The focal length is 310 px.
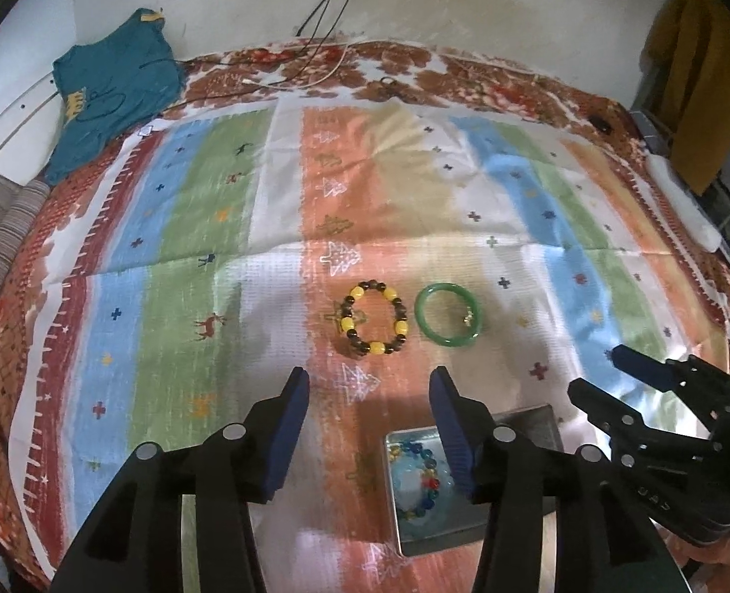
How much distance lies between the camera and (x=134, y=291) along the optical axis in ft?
0.943

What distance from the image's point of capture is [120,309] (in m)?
0.275

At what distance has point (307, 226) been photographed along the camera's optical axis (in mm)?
364

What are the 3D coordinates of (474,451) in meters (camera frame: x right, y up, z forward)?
(0.027, -0.038, 0.066)

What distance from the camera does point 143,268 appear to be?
0.300 meters

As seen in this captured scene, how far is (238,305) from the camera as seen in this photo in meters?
0.292

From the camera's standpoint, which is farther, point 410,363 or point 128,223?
point 128,223

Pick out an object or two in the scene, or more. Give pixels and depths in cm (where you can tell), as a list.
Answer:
- yellow-and-brown bead bracelet (375,318)
- green bangle (447,314)
- metal tin (469,526): 20.1 cm
- teal shirt (108,90)
- striped cloth (203,280): 29.7 cm
- multicoloured bead bracelet (421,476)

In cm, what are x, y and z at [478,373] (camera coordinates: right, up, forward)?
(11.3, -7.7, 28.6)

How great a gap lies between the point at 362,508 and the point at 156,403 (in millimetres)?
208

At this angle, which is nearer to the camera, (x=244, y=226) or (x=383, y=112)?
(x=244, y=226)

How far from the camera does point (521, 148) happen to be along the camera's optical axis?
0.545 meters

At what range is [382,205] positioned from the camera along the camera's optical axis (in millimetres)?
392

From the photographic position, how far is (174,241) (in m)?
0.331

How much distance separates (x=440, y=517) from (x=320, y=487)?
0.341ft

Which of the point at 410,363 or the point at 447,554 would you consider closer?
the point at 447,554

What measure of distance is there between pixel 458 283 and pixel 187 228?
1.123 feet
